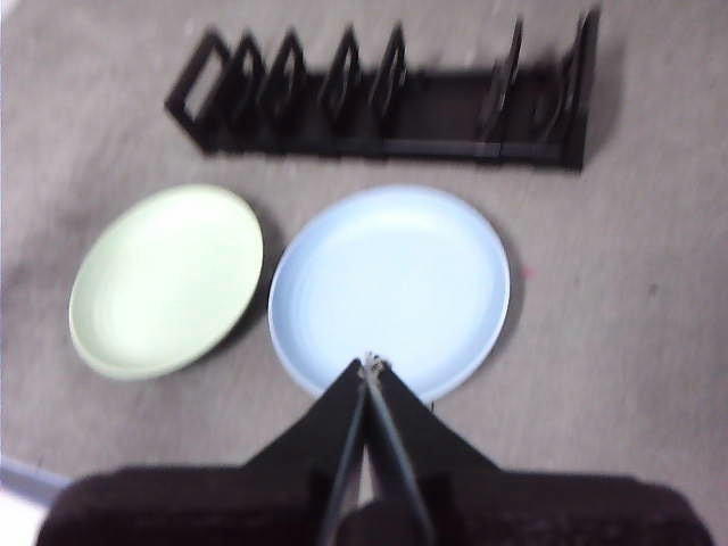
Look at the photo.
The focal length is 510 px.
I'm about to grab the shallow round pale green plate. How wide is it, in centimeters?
19.8
